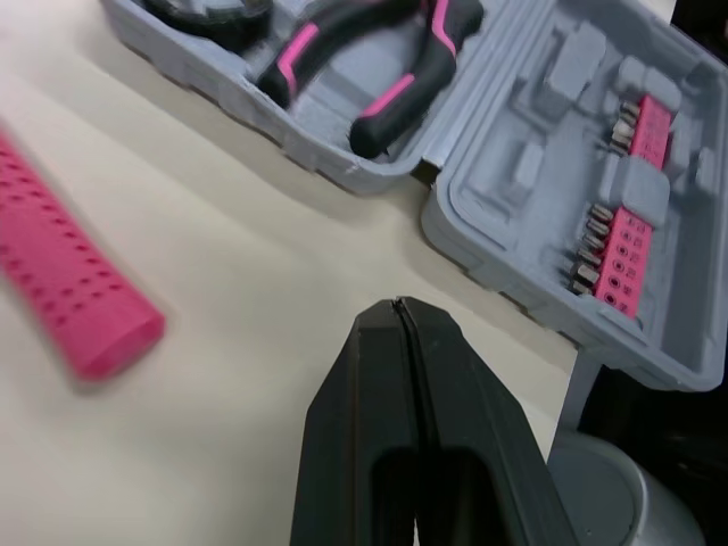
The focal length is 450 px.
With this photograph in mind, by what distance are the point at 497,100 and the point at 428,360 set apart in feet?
0.45

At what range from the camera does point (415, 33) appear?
0.19 metres

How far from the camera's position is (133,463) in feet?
0.36

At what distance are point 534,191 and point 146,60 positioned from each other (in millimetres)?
150

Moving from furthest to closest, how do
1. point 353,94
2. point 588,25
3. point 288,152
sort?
point 588,25, point 353,94, point 288,152

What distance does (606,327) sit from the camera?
0.14 meters

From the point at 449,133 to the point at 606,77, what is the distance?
114 millimetres

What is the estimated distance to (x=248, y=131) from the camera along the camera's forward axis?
155mm

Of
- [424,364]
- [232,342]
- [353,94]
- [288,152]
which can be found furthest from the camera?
[353,94]

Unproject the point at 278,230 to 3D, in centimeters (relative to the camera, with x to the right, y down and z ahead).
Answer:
(-2.9, -1.5, 14.8)

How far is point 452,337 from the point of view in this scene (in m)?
0.07

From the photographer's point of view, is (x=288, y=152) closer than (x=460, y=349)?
No

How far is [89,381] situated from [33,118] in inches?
3.40

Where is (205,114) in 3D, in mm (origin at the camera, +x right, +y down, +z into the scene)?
(-56, -56, 153)

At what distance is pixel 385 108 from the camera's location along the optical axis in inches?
5.73

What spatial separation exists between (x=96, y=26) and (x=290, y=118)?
0.267ft

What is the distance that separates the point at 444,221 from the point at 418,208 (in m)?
0.02

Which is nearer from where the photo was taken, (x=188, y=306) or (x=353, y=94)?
(x=188, y=306)

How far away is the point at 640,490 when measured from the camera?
212 millimetres

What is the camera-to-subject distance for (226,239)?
0.14 m

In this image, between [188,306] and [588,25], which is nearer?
[188,306]

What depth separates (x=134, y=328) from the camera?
0.367 ft

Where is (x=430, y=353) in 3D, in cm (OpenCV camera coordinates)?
(1.0, 1.2, 6.9)
